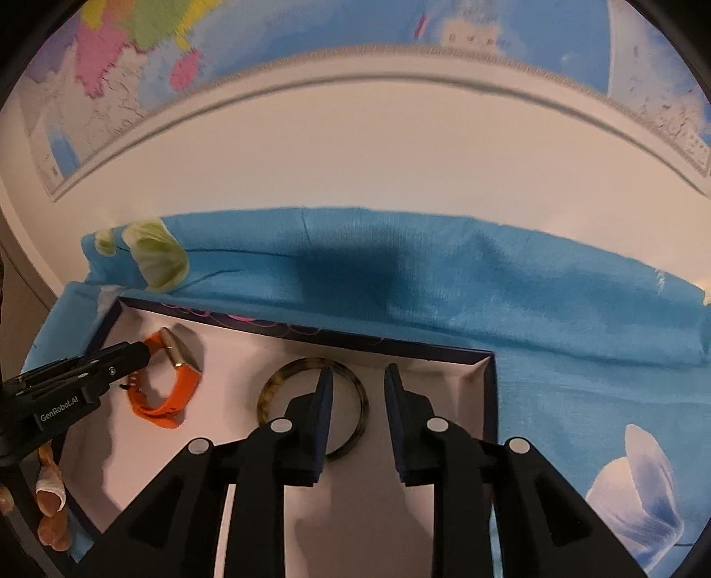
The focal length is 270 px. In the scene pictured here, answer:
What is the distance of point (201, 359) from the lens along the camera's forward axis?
16.5 cm

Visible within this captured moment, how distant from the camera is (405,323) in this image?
0.671 feet

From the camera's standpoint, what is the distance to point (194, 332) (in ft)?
0.572

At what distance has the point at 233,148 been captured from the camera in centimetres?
16.3

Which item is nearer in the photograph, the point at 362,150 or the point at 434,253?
the point at 362,150

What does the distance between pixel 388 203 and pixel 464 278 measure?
7.3 cm

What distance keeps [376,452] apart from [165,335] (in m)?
0.157

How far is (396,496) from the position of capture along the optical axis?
0.363 ft

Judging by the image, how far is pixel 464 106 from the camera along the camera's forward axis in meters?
0.113

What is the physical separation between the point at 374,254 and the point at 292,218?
0.067 metres

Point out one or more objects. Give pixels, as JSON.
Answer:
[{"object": "mottled bangle", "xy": [364, 406]}]

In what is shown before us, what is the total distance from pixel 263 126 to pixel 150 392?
0.205 meters

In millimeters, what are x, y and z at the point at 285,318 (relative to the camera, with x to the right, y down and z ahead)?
(-40, 6, 147)

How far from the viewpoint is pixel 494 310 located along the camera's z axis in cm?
17.9

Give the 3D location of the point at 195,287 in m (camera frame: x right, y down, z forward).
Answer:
(-0.166, -0.020, 0.245)

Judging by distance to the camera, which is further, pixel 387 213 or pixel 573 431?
pixel 387 213

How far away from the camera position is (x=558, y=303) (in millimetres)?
164
